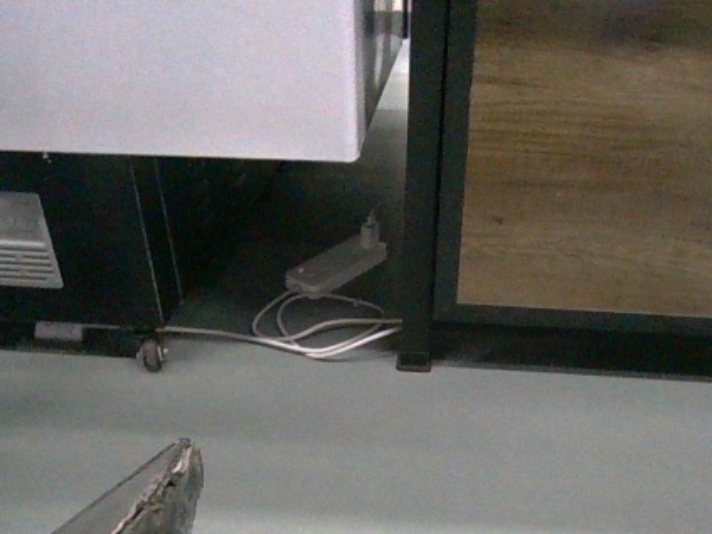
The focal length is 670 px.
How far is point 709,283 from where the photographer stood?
0.898 metres

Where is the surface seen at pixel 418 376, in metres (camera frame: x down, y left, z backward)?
(0.160, -0.091, -0.970)

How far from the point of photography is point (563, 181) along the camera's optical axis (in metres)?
0.878

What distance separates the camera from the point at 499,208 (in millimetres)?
899

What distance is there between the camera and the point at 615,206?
2.898 ft

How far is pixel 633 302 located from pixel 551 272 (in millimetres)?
130

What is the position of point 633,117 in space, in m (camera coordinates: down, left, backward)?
(-0.187, -0.347, -0.829)

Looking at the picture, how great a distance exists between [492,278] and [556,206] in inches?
5.21

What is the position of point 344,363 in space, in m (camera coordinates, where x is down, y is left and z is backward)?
(0.145, 0.017, -1.010)

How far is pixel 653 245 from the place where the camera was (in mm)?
898

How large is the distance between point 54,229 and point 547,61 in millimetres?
709

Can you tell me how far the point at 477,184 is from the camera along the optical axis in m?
0.877

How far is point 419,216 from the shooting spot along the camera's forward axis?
34.98 inches

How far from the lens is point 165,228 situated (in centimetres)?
104.1

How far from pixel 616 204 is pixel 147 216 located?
2.140 ft

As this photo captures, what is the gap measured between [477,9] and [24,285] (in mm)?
753

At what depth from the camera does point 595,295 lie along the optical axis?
0.930 m

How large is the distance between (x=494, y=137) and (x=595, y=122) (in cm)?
12.8
